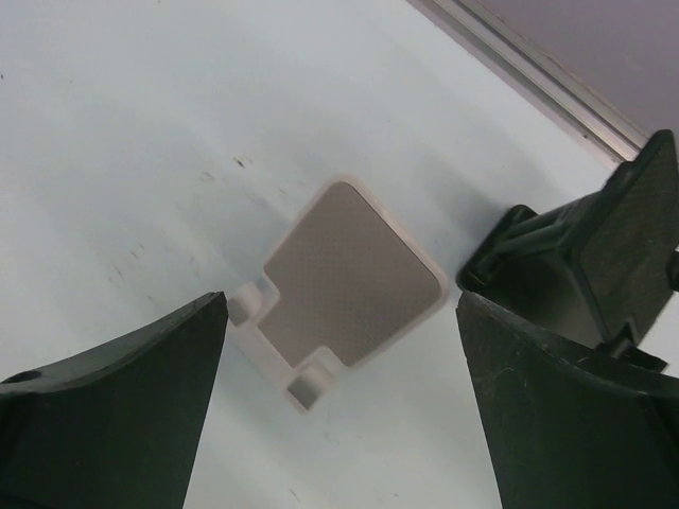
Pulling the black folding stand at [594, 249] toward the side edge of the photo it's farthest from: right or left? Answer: left
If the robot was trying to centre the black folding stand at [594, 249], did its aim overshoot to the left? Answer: yes
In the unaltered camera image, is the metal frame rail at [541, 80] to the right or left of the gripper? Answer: right
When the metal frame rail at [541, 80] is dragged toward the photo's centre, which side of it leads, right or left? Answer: left
